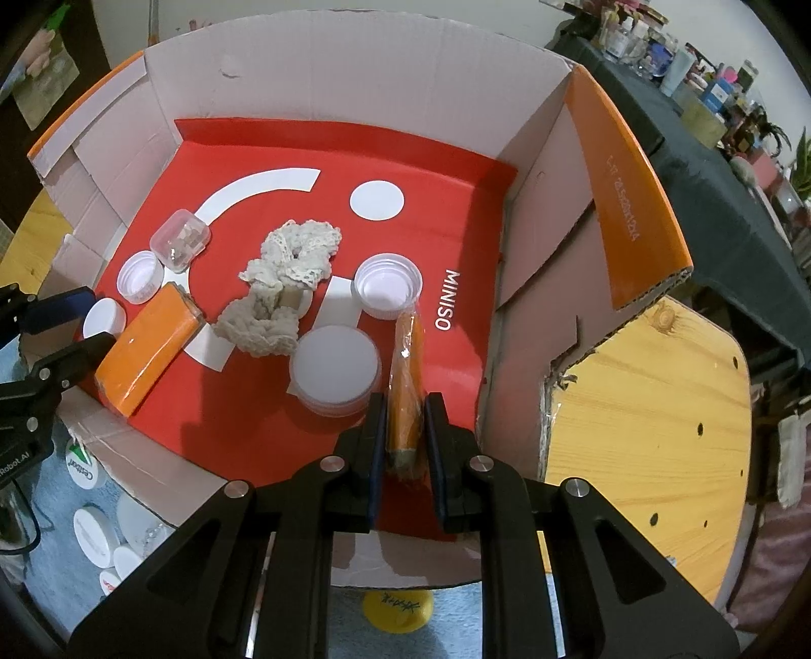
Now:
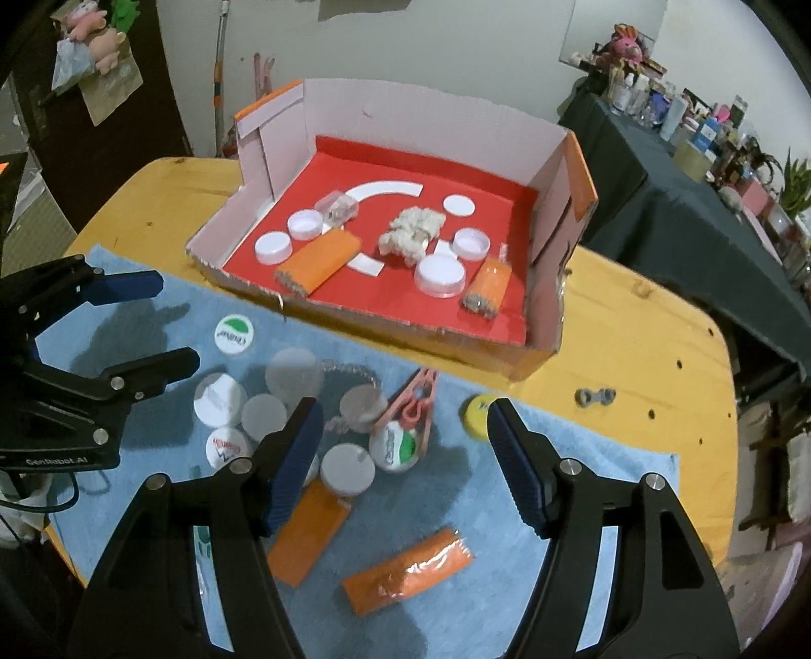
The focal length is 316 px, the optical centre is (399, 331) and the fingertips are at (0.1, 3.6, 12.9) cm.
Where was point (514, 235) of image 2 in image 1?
[471, 250]
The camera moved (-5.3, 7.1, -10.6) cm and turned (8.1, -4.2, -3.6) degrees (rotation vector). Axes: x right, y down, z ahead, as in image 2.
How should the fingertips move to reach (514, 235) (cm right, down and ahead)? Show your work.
Match in image 1: (471, 250)
Lens distortion: too large to triangulate
Estimated depth ≈ 26.8 cm
Right of the camera ≈ 10.6 cm
Down from the camera ≈ -8.9 cm
Offset = (right, down, depth) - fingertips = (10.6, -8.9, 26.8) - (0.1, 3.6, 12.9) = (10.5, -12.5, 13.9) cm
Between the fingers? no
